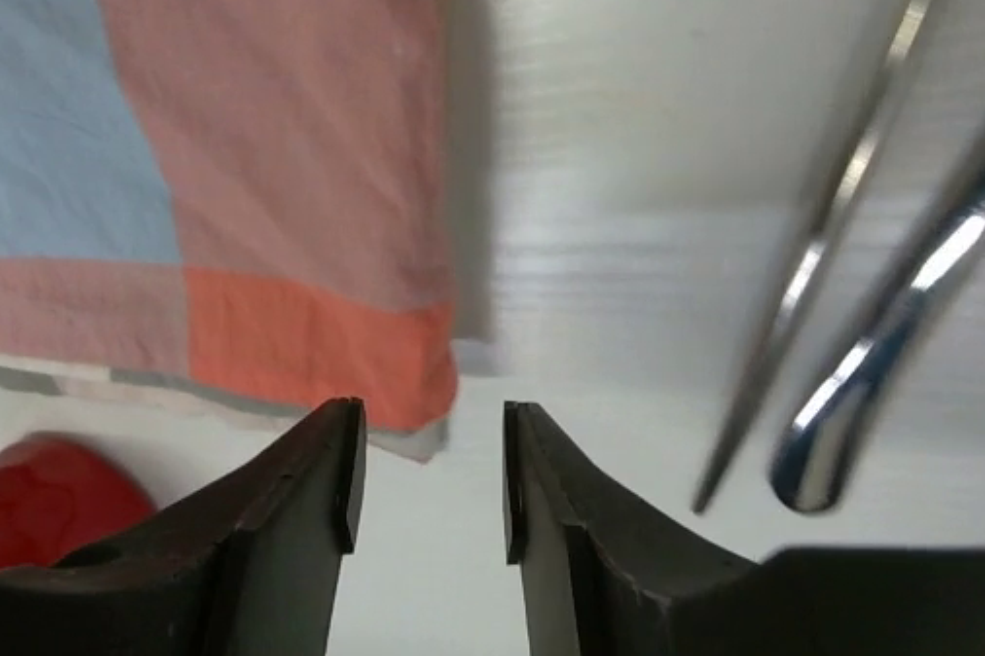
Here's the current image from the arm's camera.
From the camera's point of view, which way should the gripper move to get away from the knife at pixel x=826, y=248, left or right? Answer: left
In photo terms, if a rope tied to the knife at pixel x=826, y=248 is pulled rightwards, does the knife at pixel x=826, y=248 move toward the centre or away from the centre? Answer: away from the centre
